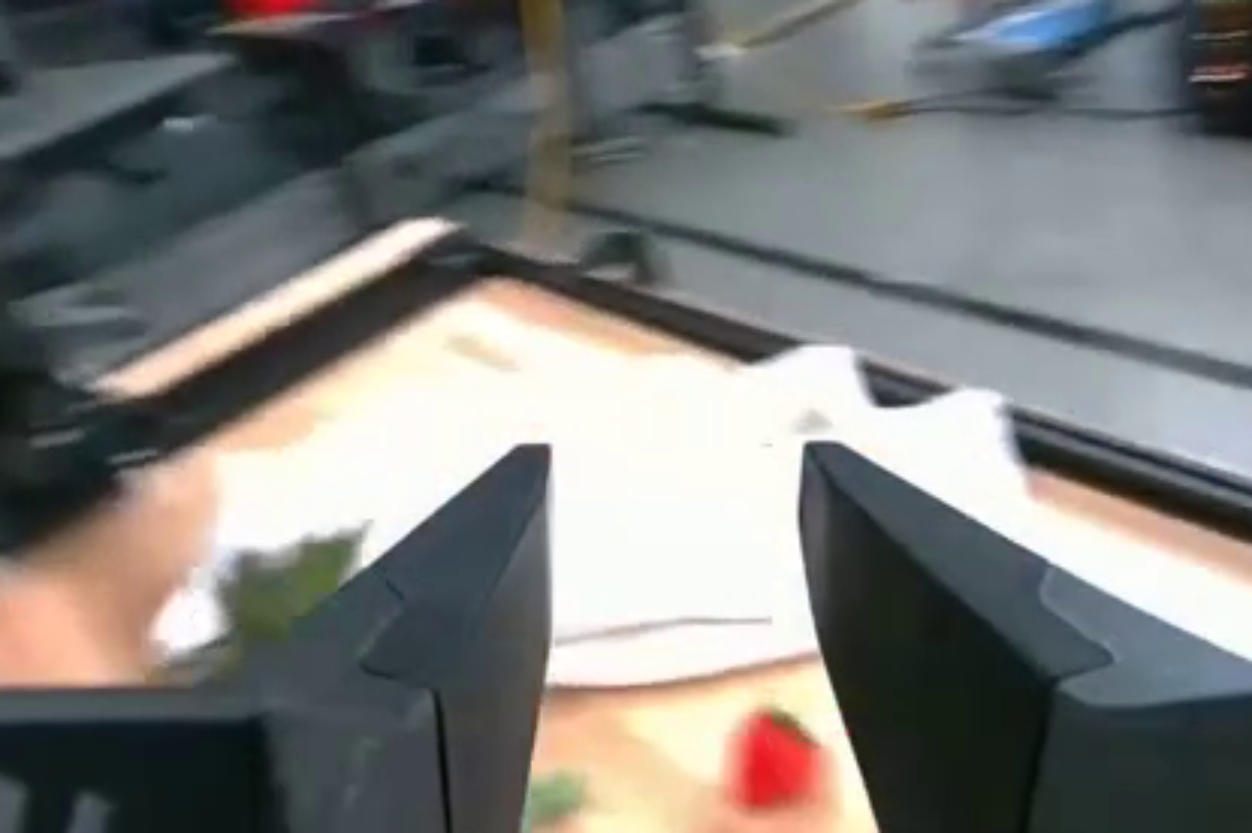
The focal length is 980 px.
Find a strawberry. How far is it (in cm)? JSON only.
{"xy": [776, 753], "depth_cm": 35.9}
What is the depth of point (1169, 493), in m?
0.448
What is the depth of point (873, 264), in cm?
248.3
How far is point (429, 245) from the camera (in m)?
0.882
